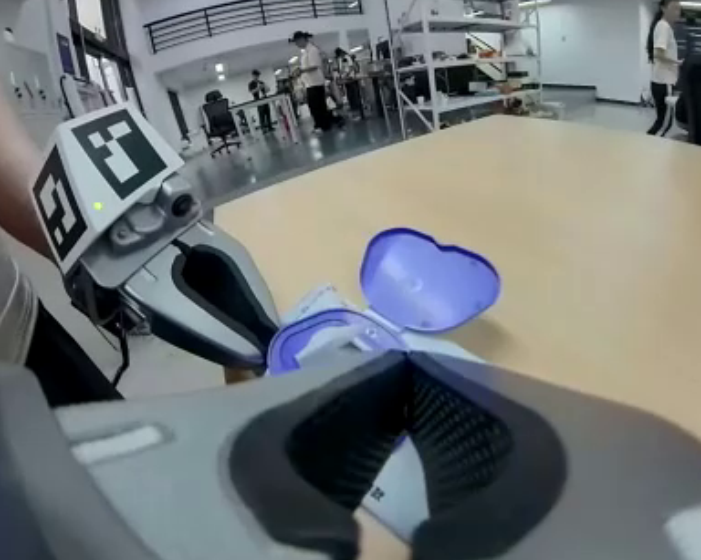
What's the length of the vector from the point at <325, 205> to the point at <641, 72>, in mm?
7614
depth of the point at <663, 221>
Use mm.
216
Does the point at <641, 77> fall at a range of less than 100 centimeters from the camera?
No
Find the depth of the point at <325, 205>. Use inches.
20.0
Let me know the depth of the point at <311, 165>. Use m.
2.738
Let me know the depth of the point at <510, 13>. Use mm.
2017
